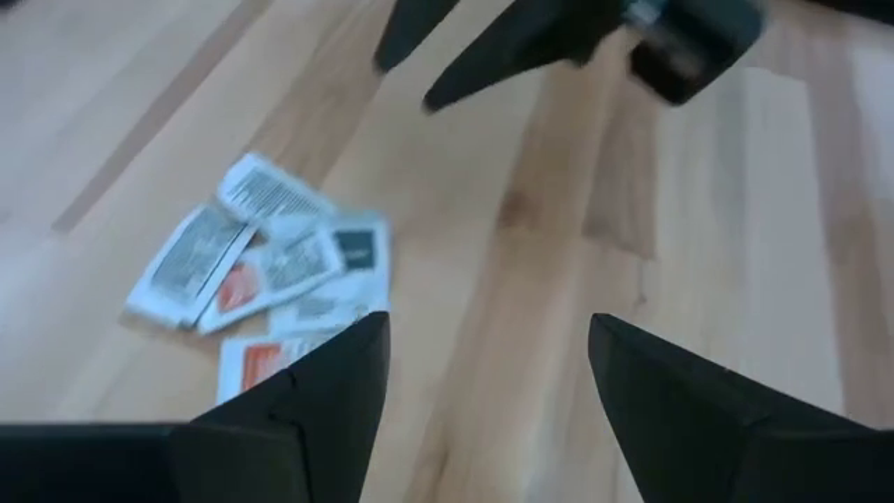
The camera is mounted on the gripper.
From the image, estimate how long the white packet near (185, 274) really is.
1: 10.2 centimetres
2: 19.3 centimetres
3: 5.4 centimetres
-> 3: 5.4 centimetres
